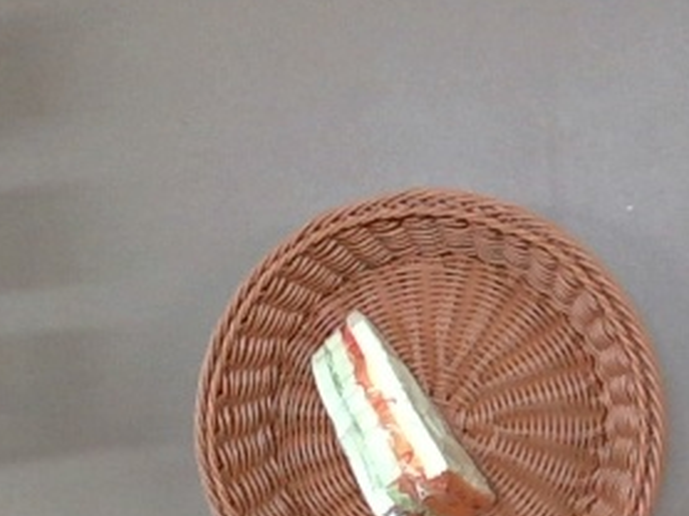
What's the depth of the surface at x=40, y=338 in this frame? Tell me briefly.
The surface at x=40, y=338 appears at a camera distance of 27.7 inches.
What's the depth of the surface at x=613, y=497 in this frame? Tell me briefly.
The surface at x=613, y=497 appears at a camera distance of 22.6 inches.
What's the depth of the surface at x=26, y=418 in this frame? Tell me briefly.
The surface at x=26, y=418 appears at a camera distance of 27.6 inches.
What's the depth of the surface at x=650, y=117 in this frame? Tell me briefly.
The surface at x=650, y=117 appears at a camera distance of 24.6 inches.
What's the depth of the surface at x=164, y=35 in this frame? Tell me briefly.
The surface at x=164, y=35 appears at a camera distance of 27.5 inches.
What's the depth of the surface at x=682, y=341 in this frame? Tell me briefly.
The surface at x=682, y=341 appears at a camera distance of 23.9 inches.
